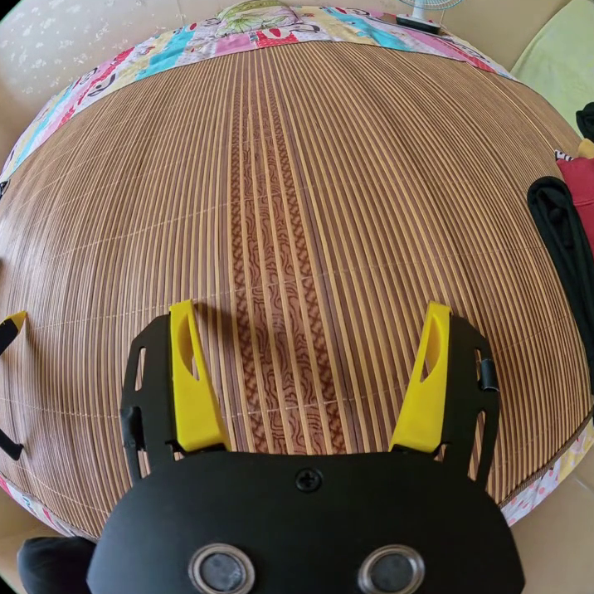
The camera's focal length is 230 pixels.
<question>Depth of the spot at pixel (147, 260) from the viewer? Report lengths in mm.</question>
<answer>200 mm</answer>
<question>Camera-wise, the spot at pixel (246, 151) or the spot at pixel (435, 198), which is closer?</question>
<answer>The spot at pixel (435, 198)</answer>
<question>Say whether the spot at pixel (397, 255) is located less than 100 mm from the camera that shot this. True or false?</question>
<answer>False</answer>
<question>Taking the spot at pixel (300, 395) as the closer one, how much farther is the spot at pixel (361, 169)? Report lengths in mm.</question>
<answer>59 mm</answer>
<question>In this picture, how far from the camera is the spot at pixel (222, 197)? Report lengths in mm.</question>
<answer>218 mm</answer>
<question>Distance between the spot at pixel (147, 260) and the spot at pixel (222, 197) please
Report lengths in mm.</question>
<answer>96 mm</answer>
<question>In the actual world, the spot at pixel (361, 169) is how far from the spot at pixel (435, 198)? Report lengths in mm.</question>
<answer>82 mm</answer>
